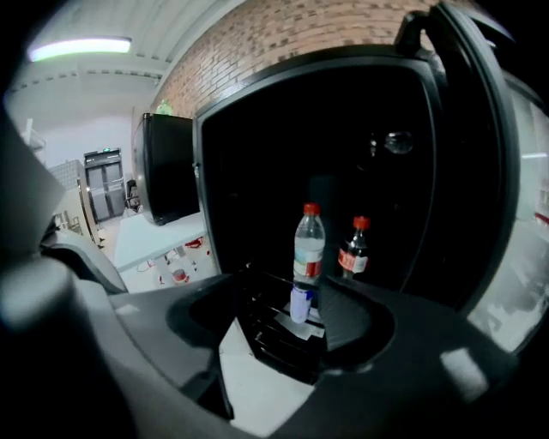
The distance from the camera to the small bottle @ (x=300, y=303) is 0.269 metres.
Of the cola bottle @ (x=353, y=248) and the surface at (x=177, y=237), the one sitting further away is the surface at (x=177, y=237).
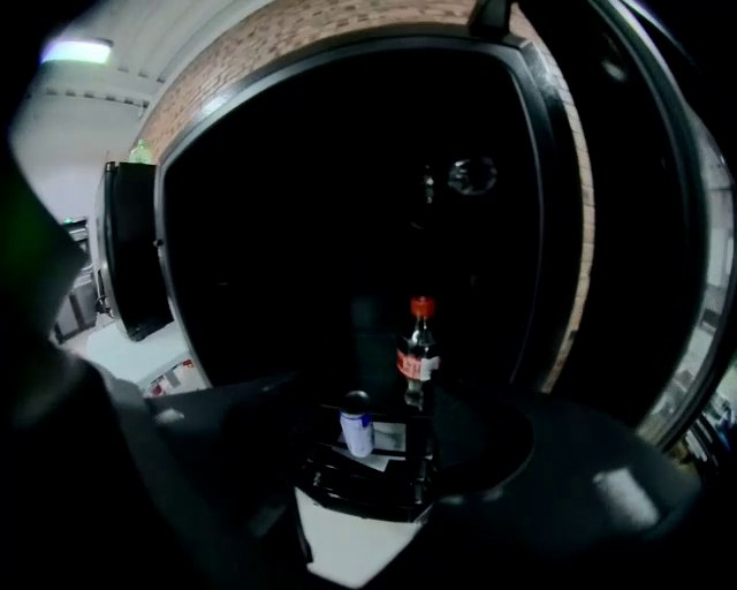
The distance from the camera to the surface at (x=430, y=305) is 0.187 metres.
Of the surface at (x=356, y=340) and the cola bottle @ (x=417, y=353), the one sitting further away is the surface at (x=356, y=340).
